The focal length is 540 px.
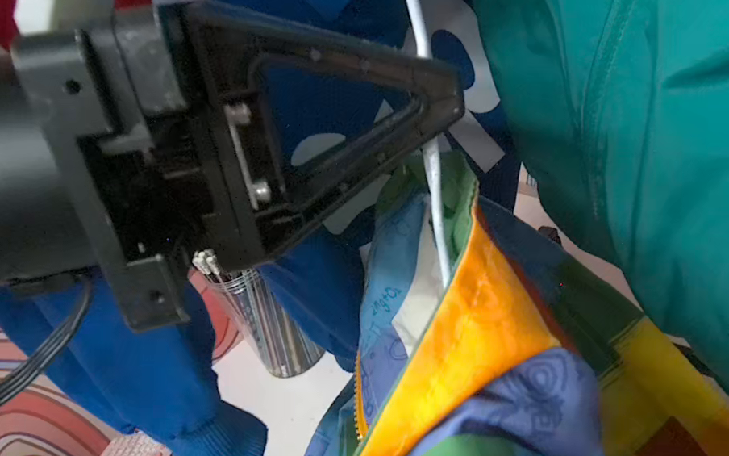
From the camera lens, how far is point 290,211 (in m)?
0.178

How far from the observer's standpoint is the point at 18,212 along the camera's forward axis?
16.2 centimetres

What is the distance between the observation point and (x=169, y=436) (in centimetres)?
23.6

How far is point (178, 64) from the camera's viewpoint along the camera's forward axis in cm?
14.4

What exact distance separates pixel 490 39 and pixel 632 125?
0.542ft

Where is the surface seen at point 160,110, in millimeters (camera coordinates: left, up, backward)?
(46, 25, -141)

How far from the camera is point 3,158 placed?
0.159m

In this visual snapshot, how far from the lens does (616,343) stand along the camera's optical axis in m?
0.243

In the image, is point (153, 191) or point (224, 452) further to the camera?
point (224, 452)

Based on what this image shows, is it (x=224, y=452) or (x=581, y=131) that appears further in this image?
(x=581, y=131)

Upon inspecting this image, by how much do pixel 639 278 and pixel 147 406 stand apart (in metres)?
0.222

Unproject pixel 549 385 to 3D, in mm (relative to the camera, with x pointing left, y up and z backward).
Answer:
(-50, -39, -137)

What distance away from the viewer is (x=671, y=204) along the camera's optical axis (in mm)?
208

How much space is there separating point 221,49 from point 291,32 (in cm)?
2.1

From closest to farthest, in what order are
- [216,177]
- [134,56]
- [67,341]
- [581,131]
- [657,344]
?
1. [134,56]
2. [216,177]
3. [67,341]
4. [657,344]
5. [581,131]

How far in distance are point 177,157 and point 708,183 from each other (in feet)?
0.596

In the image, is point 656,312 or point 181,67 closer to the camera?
point 181,67

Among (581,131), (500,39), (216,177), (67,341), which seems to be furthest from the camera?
(500,39)

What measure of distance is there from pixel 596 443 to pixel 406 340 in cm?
6.7

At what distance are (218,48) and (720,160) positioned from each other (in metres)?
0.169

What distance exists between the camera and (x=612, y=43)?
0.767 ft

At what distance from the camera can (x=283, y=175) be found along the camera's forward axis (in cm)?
17.5

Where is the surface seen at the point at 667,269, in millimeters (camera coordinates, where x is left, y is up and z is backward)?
(-134, -17, -220)
